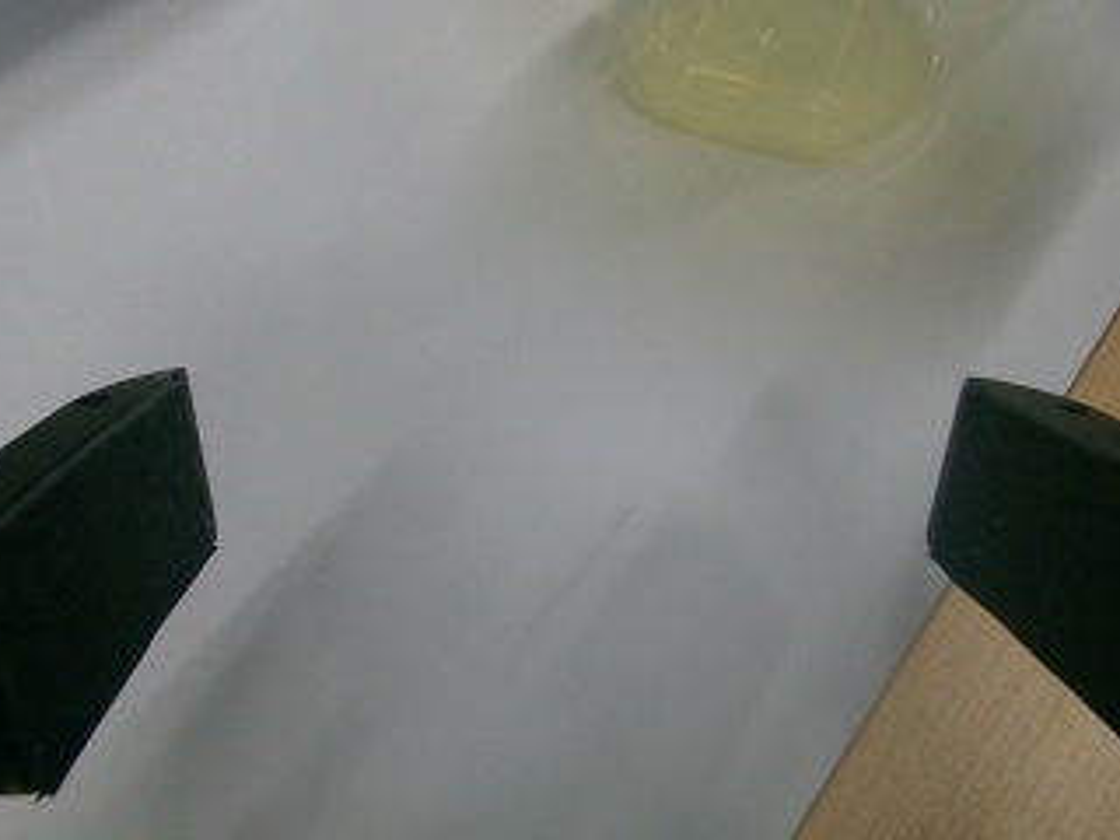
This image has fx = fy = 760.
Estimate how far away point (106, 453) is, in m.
0.074
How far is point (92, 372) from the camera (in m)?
0.134
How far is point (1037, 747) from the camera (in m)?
0.119
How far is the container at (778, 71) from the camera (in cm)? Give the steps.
True span: about 7.0 cm
Edges: (621, 82), (929, 82)
Span in the image = 929 - 621 = 308 px
Depth = focal length * true span / span in the image = 760 * 7.0 / 308 = 17.3 cm
